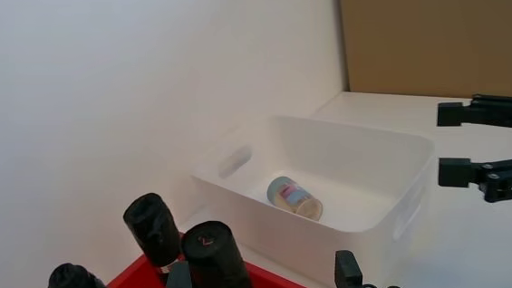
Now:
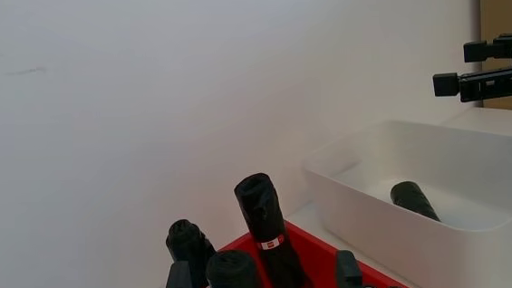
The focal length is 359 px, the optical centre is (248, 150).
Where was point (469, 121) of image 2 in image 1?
[339, 107]
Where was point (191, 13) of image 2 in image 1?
[46, 12]
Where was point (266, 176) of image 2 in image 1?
[157, 196]
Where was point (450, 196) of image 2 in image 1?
[332, 183]
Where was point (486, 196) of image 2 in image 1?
[360, 182]
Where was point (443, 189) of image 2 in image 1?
[325, 178]
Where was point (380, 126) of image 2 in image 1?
[264, 122]
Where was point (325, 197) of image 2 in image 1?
[220, 204]
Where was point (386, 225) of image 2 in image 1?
[282, 228]
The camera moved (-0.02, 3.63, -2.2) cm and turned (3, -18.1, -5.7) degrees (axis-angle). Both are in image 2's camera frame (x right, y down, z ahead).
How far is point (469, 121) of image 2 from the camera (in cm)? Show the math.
In image 1: (339, 107)
Lens distortion: small
With the camera's turn undone = (339, 107) rotated by (-3, 18.1, 5.7) degrees = (478, 138)
Disparity in y = 138 - 121 = 17 px
Pixels from centre = 138 - 150 = -12 px
Depth = (focal length * move down - pixels from centre * move ahead) / disparity = (359 * 3.63 - (-12) * (-2.2)) / 17 = (1303.17 - 26.4) / 17 = 1276.77 / 17 = 75.1 cm
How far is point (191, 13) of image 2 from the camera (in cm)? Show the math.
In image 1: (46, 12)
Lens distortion: small
With the camera's turn undone = (46, 12) rotated by (-3, 18.1, 5.7) degrees = (190, 35)
Disparity in y = 35 - 13 = 22 px
Pixels from centre = 35 - 150 = -115 px
Depth = (focal length * move down - pixels from centre * move ahead) / disparity = (359 * 3.63 - (-115) * (-2.2)) / 22 = (1303.17 - 253) / 22 = 1050.17 / 22 = 47.7 cm
